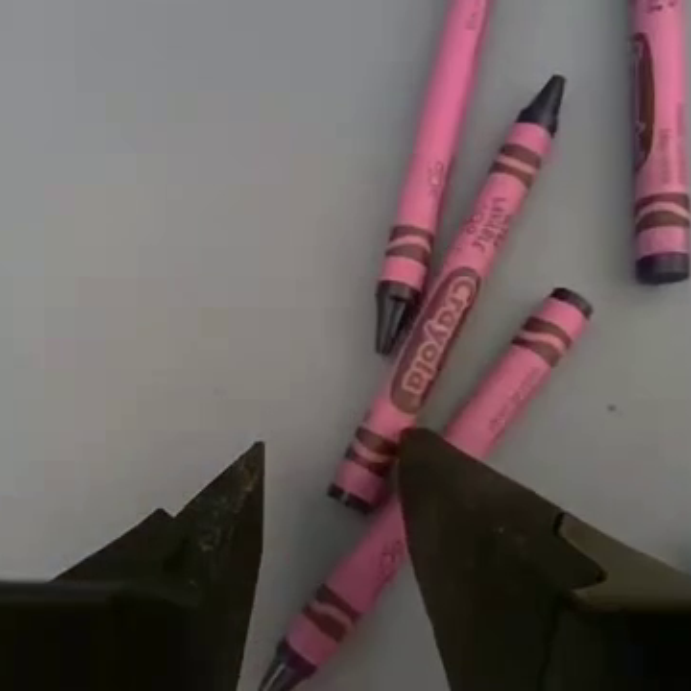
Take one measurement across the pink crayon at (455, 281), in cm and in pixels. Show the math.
Actual size ~ 8.5 cm
Edges: (350, 505), (554, 75)
Size in the image = sqrt((554 - 350)**2 + (505 - 75)**2) = 476 px
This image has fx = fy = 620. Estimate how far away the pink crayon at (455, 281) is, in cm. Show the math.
Depth = focal length * actual size / size in the image = 620 * 8.5 / 476 = 11.1 cm
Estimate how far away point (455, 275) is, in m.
0.11
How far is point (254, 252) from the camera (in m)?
0.12
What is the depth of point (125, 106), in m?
0.13
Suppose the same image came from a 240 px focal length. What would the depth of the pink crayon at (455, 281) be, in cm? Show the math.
Depth = focal length * actual size / size in the image = 240 * 8.5 / 476 = 4.3 cm
